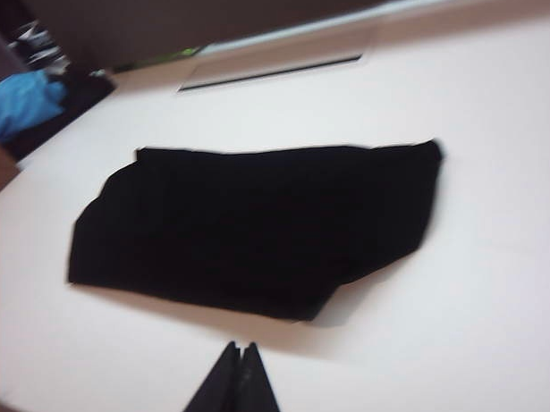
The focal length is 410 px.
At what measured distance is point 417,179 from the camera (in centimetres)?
39.8

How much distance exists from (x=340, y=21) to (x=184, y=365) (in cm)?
64.0

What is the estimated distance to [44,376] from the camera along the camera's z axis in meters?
0.43

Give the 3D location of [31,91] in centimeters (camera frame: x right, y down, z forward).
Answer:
(-52.5, -24.7, 88.9)

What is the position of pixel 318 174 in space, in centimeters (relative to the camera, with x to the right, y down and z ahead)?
(4.9, -3.5, 45.3)

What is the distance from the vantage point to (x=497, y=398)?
0.26 m

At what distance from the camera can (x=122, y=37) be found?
920mm

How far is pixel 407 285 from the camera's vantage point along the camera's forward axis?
0.34 metres

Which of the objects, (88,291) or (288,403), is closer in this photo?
(288,403)

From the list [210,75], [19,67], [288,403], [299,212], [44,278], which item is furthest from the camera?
[19,67]

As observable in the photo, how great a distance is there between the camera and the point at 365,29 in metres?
0.68

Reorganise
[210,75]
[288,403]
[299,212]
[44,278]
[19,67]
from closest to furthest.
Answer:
[288,403] < [299,212] < [44,278] < [210,75] < [19,67]

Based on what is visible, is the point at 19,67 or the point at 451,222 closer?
the point at 451,222

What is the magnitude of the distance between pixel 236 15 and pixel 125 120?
0.30 metres

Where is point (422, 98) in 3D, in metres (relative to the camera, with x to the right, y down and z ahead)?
(0.183, -0.133, 0.501)

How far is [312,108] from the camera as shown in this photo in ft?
1.91

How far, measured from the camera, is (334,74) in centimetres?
62.3

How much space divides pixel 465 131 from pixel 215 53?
0.60 metres

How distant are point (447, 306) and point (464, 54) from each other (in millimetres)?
367

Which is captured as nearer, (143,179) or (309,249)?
(309,249)

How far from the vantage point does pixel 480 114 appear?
17.48 inches

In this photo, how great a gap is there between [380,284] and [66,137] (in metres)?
0.77

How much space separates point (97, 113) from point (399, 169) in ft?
2.36
